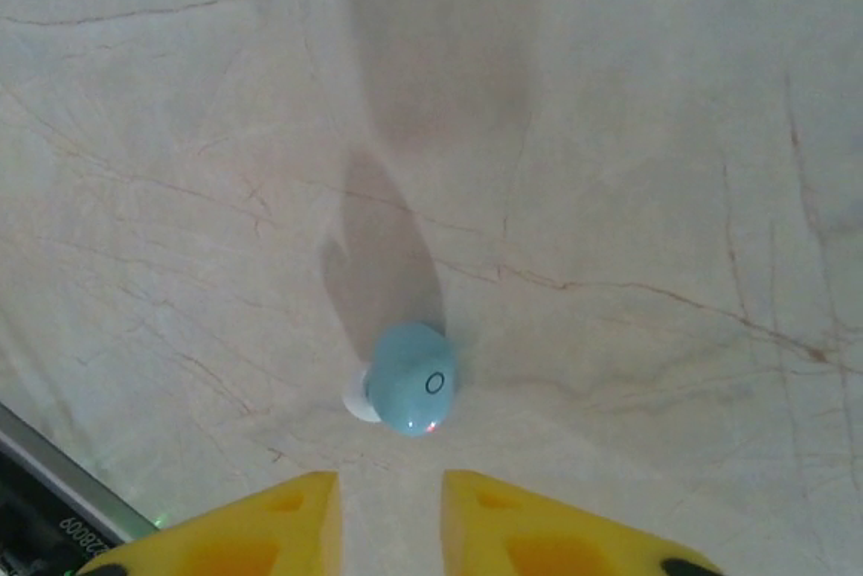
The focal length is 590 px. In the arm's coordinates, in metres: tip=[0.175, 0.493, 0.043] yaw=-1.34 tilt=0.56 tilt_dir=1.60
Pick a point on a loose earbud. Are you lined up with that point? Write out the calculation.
Loose earbud: at (412, 381)
Going straight down, the gripper lands at: (463, 414)
Error right in the image ≈ -0.006 m
Error up in the image ≈ 0.012 m
Image right, in the arm's axes = (cos(yaw), sin(yaw)) = (cos(-1.34), sin(-1.34)) = (0.229, -0.973)
Image up, in the arm's axes = (-sin(yaw), cos(yaw)) = (0.973, 0.229)
Move = error right * image right + error up * image up = -0.006 * (0.229, -0.973) + 0.012 * (0.973, 0.229) = (0.010, 0.009) m
Goal = tip + move = (0.175, 0.493) + (0.010, 0.009) = (0.185, 0.502) m
Distance to move = sqrt(0.010^2 + 0.009^2) = 0.013 m
Lined up (within 0.02 m)? 0.013 < 0.02, so yes
